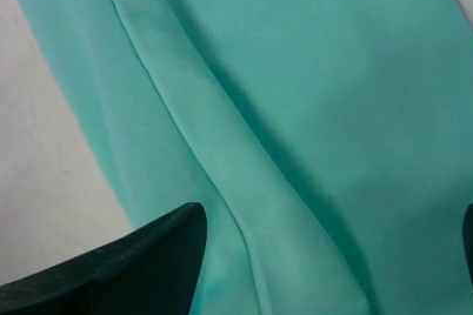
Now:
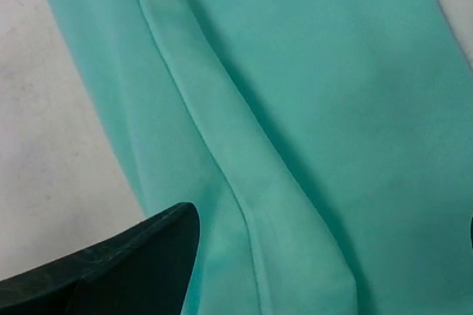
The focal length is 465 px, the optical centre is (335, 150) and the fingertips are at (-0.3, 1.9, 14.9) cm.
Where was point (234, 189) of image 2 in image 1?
[229, 205]
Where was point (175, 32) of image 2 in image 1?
[155, 34]
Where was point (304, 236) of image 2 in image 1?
[308, 254]
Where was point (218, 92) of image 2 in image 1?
[205, 98]
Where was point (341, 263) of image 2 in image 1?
[351, 283]
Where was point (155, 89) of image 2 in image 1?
[138, 99]
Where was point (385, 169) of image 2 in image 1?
[394, 173]
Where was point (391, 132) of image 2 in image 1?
[398, 130]
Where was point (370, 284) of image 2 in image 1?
[385, 305]
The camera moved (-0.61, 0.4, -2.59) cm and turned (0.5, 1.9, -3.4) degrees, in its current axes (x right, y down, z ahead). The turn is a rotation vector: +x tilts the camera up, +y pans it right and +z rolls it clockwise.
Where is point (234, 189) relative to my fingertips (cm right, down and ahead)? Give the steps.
Match in image 1: (229, 205)
Lens distortion: small
With the camera's turn undone = (229, 205) rotated by (-0.5, -1.9, 3.4) degrees = (209, 203)
Parallax in x = 209 - 234 = -25 px
Pixels from centre = 209 - 335 = -126 px
Depth = (focal length * move right - pixels from centre * move ahead) / parallax = (465 * (-0.61) - (-126) * (-2.59)) / (-25) = (-283.65 - 326.34) / (-25) = -609.99 / (-25) = 24.4 cm
Right of the camera = (x - centre x) * depth / focal length = (234 - 335) * 24.4 / 465 = -5.3 cm
Down from the camera = (y - centre y) * depth / focal length = (189 - 150) * 24.4 / 465 = 2.0 cm
From the fingertips = (right, down, depth) - fingertips = (-5.3, 2.0, 24.4) - (-0.3, 1.9, 14.9) = (-5.0, 0.1, 9.5) cm
Is that point where the fingertips would close? no
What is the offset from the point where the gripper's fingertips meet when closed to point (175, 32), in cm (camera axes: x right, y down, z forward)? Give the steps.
Match in image 1: (155, 34)
Lens distortion: small
With the camera's turn undone = (155, 34) rotated by (-0.5, -1.9, 3.4) degrees = (145, 26)
Parallax in x = 145 - 175 = -30 px
Pixels from centre = 145 - 335 = -190 px
Depth = (focal length * move right - pixels from centre * move ahead) / parallax = (465 * (-0.61) - (-190) * (-2.59)) / (-30) = (-283.65 - 492.1) / (-30) = -775.75 / (-30) = 25.9 cm
Right of the camera = (x - centre x) * depth / focal length = (175 - 335) * 25.9 / 465 = -8.9 cm
Down from the camera = (y - centre y) * depth / focal length = (32 - 150) * 25.9 / 465 = -6.6 cm
From the fingertips = (right, down, depth) - fingertips = (-8.9, -6.6, 25.9) - (-0.3, 1.9, 14.9) = (-8.6, -8.5, 11.0) cm
Is that point where the fingertips would close? no
